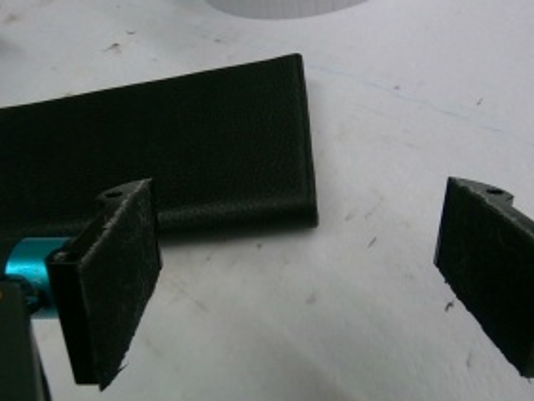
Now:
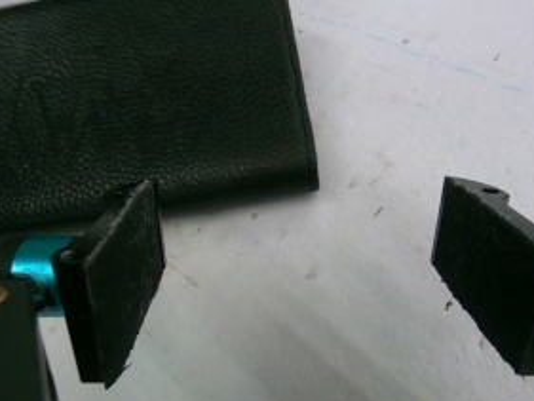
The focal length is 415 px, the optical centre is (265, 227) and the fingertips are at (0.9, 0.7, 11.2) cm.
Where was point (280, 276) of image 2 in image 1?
[282, 301]
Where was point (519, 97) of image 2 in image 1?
[500, 138]
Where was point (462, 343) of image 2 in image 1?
[450, 362]
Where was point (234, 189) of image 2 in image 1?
[241, 220]
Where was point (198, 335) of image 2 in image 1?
[207, 355]
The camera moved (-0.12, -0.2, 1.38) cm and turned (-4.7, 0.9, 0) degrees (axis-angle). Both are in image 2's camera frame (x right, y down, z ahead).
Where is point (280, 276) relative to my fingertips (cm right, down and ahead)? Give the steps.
Match in image 1: (282, 301)
Lens distortion: small
Corrected for the turn = (282, 301) rotated by (4.7, -0.9, 0) degrees = (275, 266)
Disparity in y = 266 - 276 = -10 px
Pixels from centre = 266 - 227 = 39 px
Depth = (focal length * move down - pixels from centre * move ahead) / disparity = (415 * (-0.2) - 39 * 1.38) / (-10) = (-83 - 53.82) / (-10) = -136.82 / (-10) = 13.7 cm
Right of the camera = (x - centre x) * depth / focal length = (280 - 265) * 13.7 / 415 = 0.5 cm
Down from the camera = (y - centre y) * depth / focal length = (276 - 227) * 13.7 / 415 = 1.6 cm
Offset = (right, down, depth) - fingertips = (0.5, 1.6, 13.7) - (0.9, 0.7, 11.2) = (-0.4, 0.9, 2.5) cm
Is that point where the fingertips would close? no
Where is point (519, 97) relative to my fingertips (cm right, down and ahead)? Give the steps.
Match in image 1: (500, 138)
Lens distortion: small
Corrected for the turn = (500, 138) rotated by (4.7, -0.9, 0) degrees = (496, 103)
Disparity in x = 496 - 519 = -23 px
Pixels from centre = 496 - 265 = 231 px
Depth = (focal length * move right - pixels from centre * move ahead) / disparity = (415 * (-0.12) - 231 * 1.38) / (-23) = (-49.8 - 318.78) / (-23) = -368.58 / (-23) = 16.0 cm
Right of the camera = (x - centre x) * depth / focal length = (519 - 265) * 16.0 / 415 = 9.8 cm
Down from the camera = (y - centre y) * depth / focal length = (97 - 227) * 16.0 / 415 = -5.0 cm
Offset = (right, down, depth) - fingertips = (9.8, -5.0, 16.0) - (0.9, 0.7, 11.2) = (8.9, -5.7, 4.8) cm
Is that point where the fingertips would close? no
